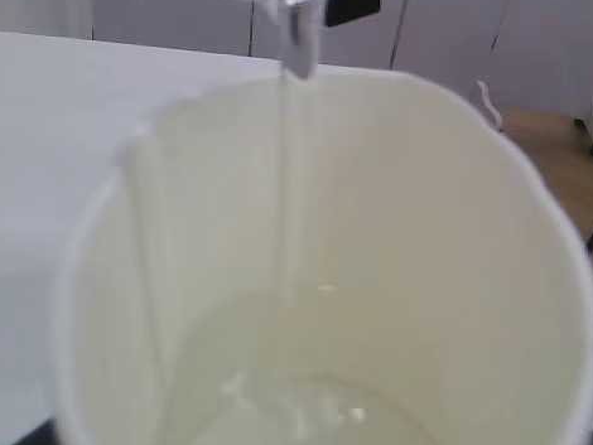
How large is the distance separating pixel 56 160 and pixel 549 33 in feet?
5.970

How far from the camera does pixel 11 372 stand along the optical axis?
23.3 centimetres

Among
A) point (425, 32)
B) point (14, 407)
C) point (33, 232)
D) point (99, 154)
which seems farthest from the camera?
point (425, 32)

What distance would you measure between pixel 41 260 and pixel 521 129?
6.746ft

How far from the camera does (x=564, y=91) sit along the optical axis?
1993 mm

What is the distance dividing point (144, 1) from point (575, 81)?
1349 mm

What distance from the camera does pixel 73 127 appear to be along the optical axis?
0.382 meters

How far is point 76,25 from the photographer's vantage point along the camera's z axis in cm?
141.4

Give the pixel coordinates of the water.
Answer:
(295,150)

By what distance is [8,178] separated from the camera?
332 mm

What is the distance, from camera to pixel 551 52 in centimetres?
189.1

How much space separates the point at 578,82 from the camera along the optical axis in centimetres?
198.1

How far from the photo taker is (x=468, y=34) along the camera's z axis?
5.896ft

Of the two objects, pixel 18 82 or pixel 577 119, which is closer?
pixel 18 82

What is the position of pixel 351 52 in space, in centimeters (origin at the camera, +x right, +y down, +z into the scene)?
(15.1, -47.0, 170.2)

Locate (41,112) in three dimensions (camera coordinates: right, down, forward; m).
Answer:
(-0.161, -0.069, 0.393)

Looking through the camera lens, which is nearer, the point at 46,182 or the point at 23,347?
the point at 23,347

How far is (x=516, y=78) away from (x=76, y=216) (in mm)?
1857
